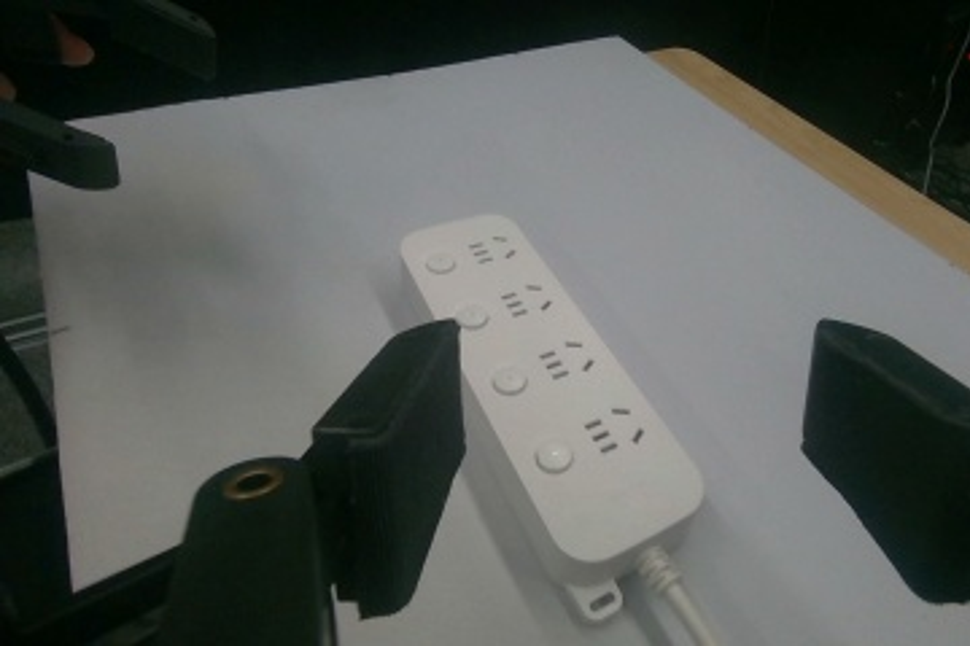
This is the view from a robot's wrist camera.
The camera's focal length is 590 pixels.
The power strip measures 72 millimetres across.
